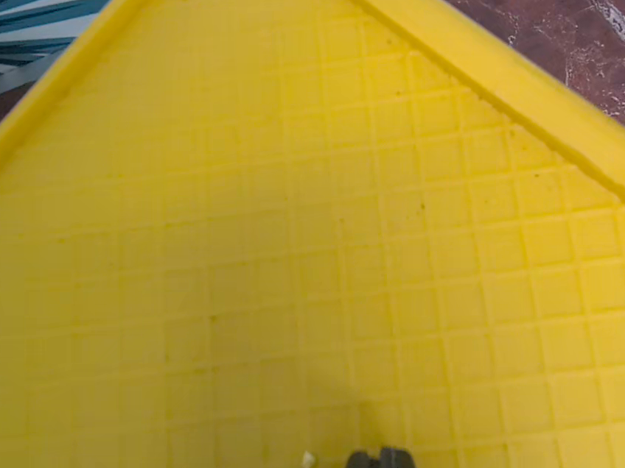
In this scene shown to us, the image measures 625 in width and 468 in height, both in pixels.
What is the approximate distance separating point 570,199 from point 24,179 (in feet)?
0.420

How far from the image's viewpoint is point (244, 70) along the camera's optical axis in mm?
120

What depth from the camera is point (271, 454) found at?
0.358 feet

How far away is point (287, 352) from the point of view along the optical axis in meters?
0.110

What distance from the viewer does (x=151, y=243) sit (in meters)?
0.121

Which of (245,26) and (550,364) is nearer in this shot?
(550,364)

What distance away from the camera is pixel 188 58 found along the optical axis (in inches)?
4.85

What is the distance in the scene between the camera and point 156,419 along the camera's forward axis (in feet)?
0.381

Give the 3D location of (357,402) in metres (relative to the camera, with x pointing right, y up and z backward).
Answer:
(0.010, -0.033, -0.106)

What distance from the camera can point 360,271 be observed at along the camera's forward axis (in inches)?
4.27

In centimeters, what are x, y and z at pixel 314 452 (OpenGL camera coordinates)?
(0.1, -4.2, -10.7)

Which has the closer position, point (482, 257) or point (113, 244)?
point (482, 257)

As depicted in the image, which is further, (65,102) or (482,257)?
(65,102)

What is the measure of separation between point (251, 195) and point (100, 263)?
3.8 centimetres

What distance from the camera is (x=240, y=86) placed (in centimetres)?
11.9

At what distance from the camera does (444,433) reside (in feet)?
0.330

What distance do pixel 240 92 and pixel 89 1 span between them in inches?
12.95

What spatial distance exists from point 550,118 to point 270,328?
0.074m

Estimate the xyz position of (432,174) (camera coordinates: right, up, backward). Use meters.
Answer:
(0.027, 0.013, -0.107)

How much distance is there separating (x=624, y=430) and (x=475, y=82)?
2.85 inches
